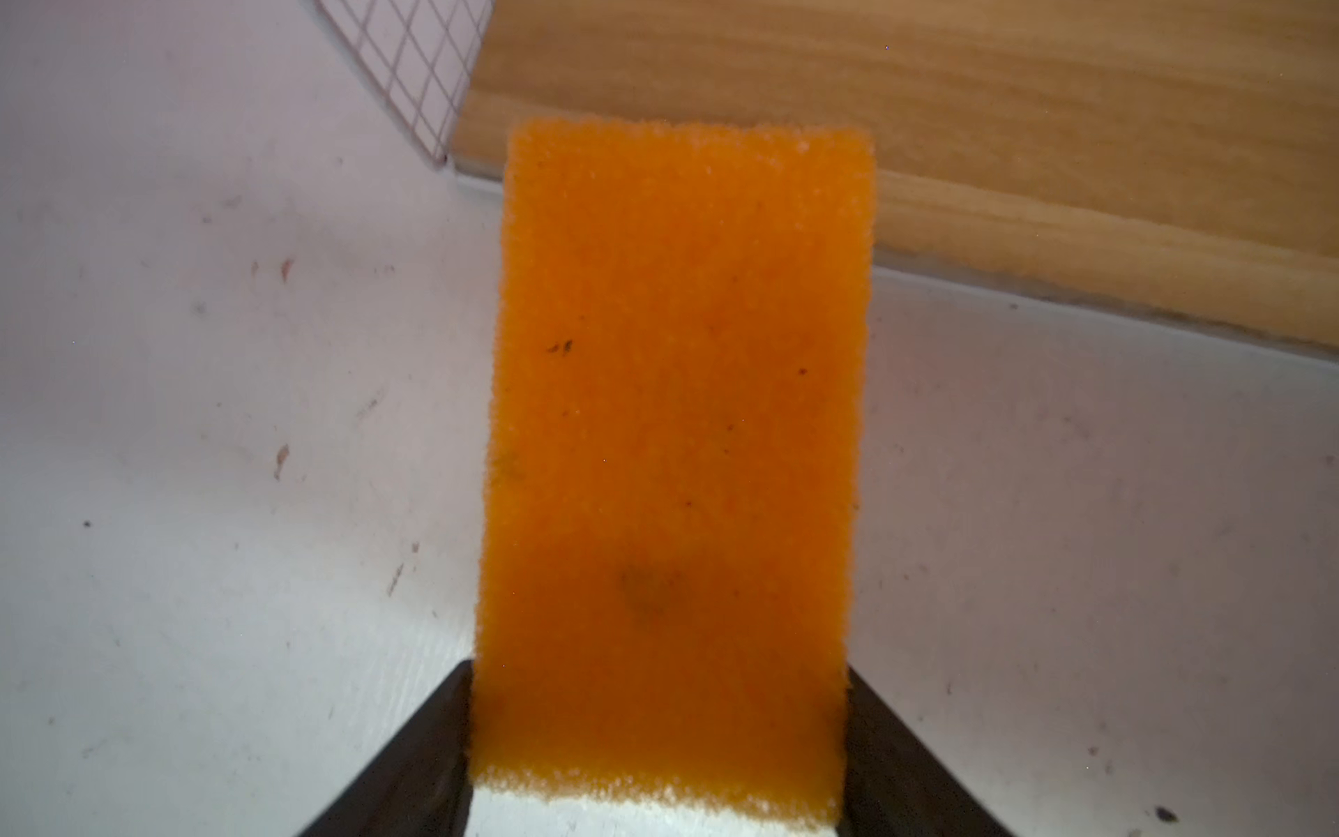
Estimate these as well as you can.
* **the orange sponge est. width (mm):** 65
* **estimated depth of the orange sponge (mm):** 83
